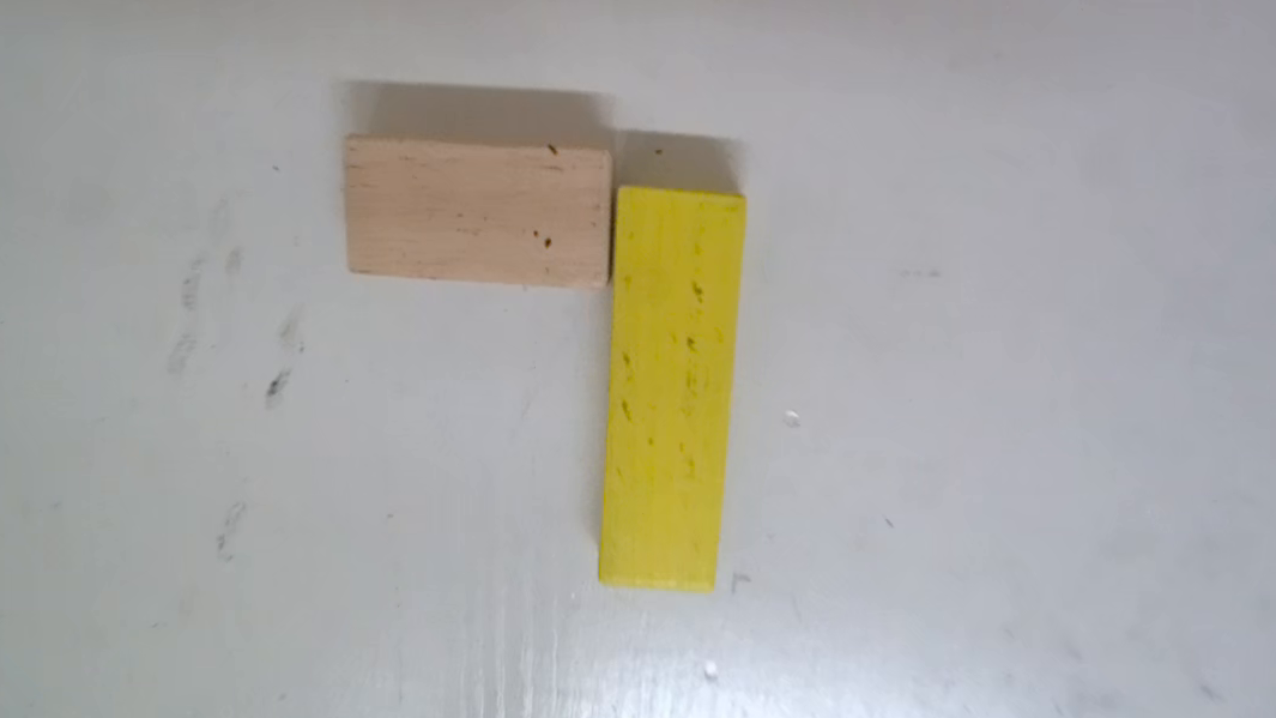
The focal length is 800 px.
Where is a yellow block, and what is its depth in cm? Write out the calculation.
Pixel: (671, 386)
Edge pixels: (651, 588), (682, 190)
Apparent size = √((682 − 651)² + (588 − 190)²) = 399 px
Real size ≈ 8.8 cm
Depth = focal length × real size / apparent size = 800 × 8.8 / 399 = 17.6 cm
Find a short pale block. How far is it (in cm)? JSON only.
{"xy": [477, 211], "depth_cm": 17.7}
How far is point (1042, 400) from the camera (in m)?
0.196
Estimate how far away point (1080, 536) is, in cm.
20.3
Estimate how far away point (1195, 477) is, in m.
0.200
